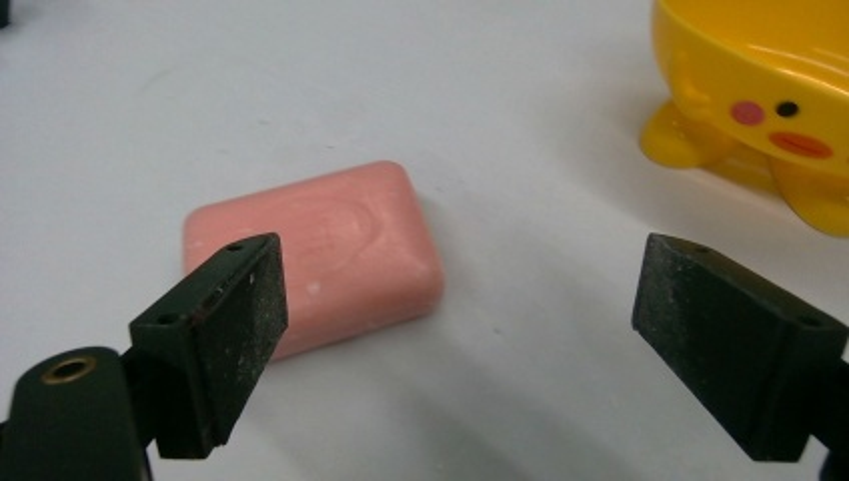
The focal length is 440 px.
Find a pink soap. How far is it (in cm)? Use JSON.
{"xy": [361, 257], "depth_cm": 13.1}
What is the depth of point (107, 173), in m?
0.191
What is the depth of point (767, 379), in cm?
6.5
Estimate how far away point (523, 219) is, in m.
0.170
